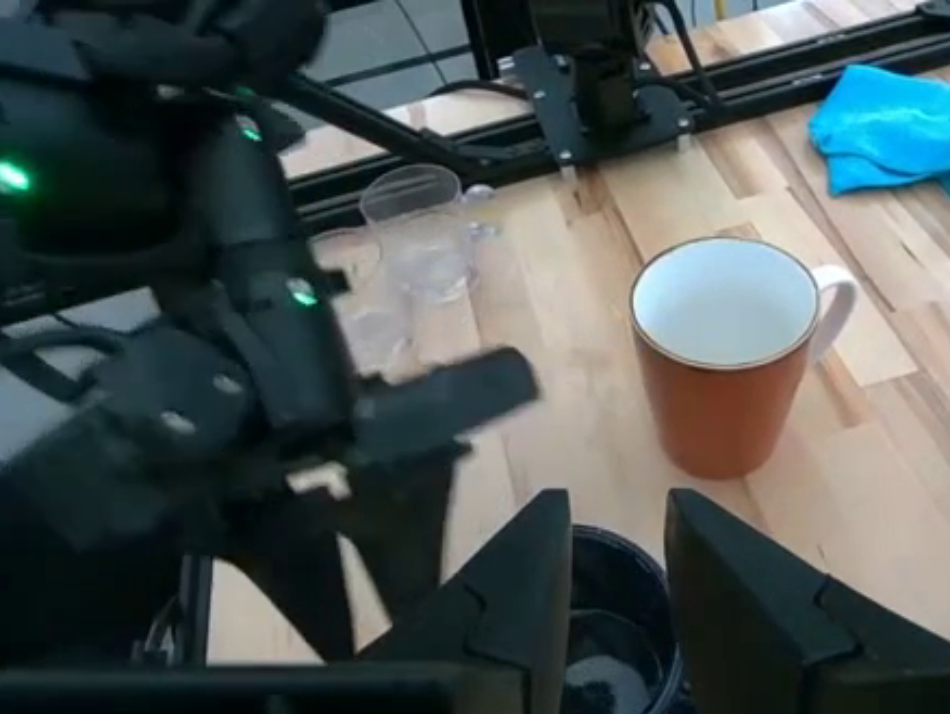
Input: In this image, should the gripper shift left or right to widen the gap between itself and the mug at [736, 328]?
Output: left
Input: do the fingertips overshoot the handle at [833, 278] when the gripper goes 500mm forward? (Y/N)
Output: Y
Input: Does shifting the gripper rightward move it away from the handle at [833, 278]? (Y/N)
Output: N
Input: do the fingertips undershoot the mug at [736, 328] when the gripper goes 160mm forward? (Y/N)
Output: Y
